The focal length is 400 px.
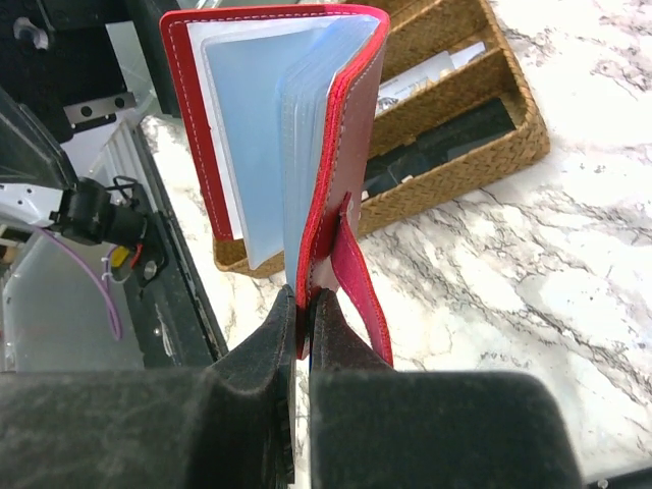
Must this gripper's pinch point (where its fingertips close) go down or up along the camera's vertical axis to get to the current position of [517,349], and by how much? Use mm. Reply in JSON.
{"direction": "down", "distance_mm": 64}

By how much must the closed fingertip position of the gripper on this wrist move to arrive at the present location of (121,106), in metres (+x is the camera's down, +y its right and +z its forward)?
(-0.103, -0.117, 0.086)

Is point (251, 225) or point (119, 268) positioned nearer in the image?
point (251, 225)

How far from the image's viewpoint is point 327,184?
0.098 m

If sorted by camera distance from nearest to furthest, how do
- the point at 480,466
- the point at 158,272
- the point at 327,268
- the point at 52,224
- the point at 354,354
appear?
the point at 480,466 → the point at 354,354 → the point at 327,268 → the point at 52,224 → the point at 158,272

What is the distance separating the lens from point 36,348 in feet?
2.618

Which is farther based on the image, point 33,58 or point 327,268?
point 33,58

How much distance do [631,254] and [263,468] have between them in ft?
1.084

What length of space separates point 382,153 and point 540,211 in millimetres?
170

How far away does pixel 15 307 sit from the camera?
903mm

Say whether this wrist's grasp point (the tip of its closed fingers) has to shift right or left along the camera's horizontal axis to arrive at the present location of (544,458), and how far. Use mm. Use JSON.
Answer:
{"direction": "right", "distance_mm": 22}

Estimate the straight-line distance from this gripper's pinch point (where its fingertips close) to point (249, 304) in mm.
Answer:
367

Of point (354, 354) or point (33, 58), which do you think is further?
point (33, 58)

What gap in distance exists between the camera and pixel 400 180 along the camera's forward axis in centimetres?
39.9

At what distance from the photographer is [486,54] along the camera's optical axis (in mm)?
328

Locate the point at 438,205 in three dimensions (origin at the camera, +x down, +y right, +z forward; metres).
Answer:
(-0.041, 0.107, 0.389)

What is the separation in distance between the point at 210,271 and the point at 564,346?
430 millimetres

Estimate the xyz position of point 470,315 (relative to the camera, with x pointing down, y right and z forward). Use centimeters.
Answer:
(5.9, 12.3, 34.8)

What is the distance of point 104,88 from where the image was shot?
22.6 centimetres

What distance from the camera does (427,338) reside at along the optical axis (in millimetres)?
364

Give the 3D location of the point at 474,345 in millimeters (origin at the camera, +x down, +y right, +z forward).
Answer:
(84, 124, 340)

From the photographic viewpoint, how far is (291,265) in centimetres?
12.8

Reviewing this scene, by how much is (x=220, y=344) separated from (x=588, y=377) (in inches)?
15.89

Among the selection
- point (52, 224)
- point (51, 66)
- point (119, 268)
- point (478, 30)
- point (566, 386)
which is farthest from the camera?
point (119, 268)

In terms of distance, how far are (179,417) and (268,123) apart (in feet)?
0.414

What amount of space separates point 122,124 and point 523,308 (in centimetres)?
82.3

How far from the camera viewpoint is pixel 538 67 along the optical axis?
36.6 cm
